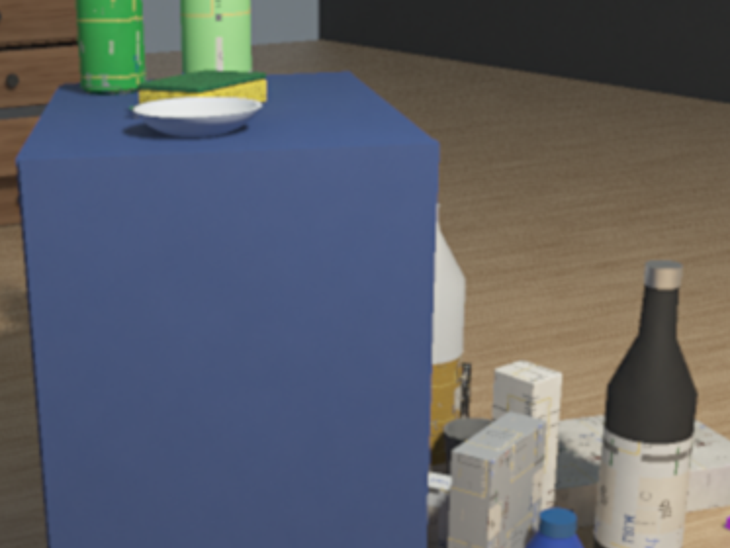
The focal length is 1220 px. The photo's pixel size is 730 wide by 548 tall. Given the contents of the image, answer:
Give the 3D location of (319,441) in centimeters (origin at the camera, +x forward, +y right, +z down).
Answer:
(91.7, -3.3, 12.5)

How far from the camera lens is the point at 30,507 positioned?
1.268 metres

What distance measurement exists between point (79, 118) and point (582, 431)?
26.72 inches

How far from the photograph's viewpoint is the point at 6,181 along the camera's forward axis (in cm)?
243.8

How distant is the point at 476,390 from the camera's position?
5.331ft

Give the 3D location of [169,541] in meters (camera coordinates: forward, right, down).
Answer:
(0.921, -0.149, 0.205)

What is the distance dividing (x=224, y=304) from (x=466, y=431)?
48.6cm

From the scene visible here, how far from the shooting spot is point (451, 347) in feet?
4.192

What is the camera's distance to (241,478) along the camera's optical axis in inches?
36.05

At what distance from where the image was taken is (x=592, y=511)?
126.7cm

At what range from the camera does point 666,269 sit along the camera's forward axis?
1.081 meters

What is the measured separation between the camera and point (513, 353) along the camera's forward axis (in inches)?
69.47

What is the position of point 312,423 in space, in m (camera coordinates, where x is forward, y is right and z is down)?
(0.912, -0.039, 0.112)

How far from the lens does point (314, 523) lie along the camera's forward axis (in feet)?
3.069
